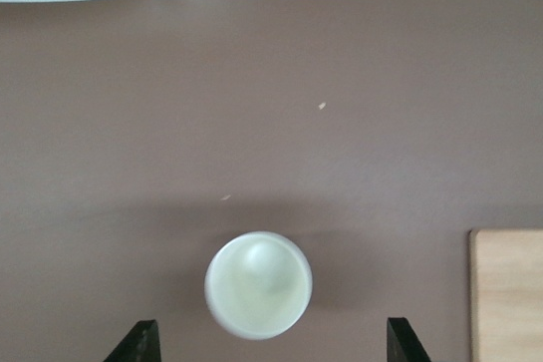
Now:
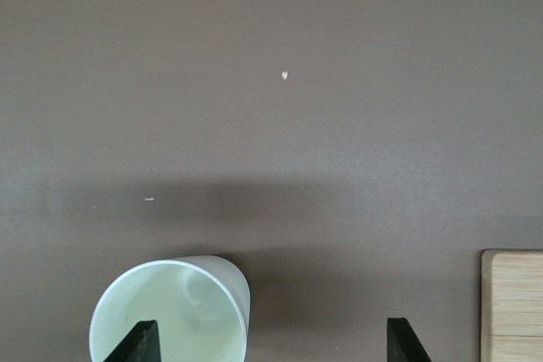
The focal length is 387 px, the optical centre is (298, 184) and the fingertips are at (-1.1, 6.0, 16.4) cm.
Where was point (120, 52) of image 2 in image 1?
[192, 96]
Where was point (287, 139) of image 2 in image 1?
[322, 153]
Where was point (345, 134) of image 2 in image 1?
[365, 148]
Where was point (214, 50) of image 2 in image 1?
[265, 90]
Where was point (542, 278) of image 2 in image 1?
[513, 248]
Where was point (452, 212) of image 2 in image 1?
[449, 203]
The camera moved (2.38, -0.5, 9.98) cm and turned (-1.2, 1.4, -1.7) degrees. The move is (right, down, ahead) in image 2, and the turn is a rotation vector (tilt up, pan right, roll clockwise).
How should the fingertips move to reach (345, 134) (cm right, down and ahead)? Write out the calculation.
In image 1: (365, 148)
Lens distortion: small
Without the rotation = (365, 148) rotated by (1.2, -1.4, 1.7) degrees = (357, 142)
Disparity in x = 357 - 345 = 12 px
Pixels from centre = 357 - 298 = 59 px
Depth = (focal length × move right - pixels from centre × move ahead) / disparity = (387 × 2.38 - 59 × 9.98) / 12 = (921.06 - 588.82) / 12 = 332.24 / 12 = 27.7 cm
Right of the camera = (x - centre x) × depth / focal length = (345 - 298) × 27.7 / 387 = 3.4 cm
Down from the camera = (y - centre y) × depth / focal length = (134 - 184) × 27.7 / 387 = -3.6 cm
Offset = (right, down, depth) - fingertips = (3.4, -3.6, 27.7) - (-1.1, 6.0, 16.4) = (4.5, -9.6, 11.3) cm
If I closed now, would that point be between the fingertips? no
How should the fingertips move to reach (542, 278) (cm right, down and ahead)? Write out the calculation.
In image 1: (513, 248)
Lens distortion: small
Without the rotation = (513, 248) rotated by (1.2, -1.4, 1.7) degrees = (498, 245)
Disparity in x = 498 - 542 = -44 px
Pixels from centre = 498 - 298 = 200 px
Depth = (focal length × move right - pixels from centre × move ahead) / disparity = (387 × 2.38 - 200 × 9.98) / (-44) = (921.06 - 1996) / (-44) = -1074.94 / (-44) = 24.4 cm
Right of the camera ≈ 15.6 cm
Down from the camera ≈ 6.1 cm
Offset = (right, down, depth) - fingertips = (15.6, 6.1, 24.4) - (-1.1, 6.0, 16.4) = (16.7, 0.1, 8.0) cm
If I closed now, would that point be between the fingertips? no
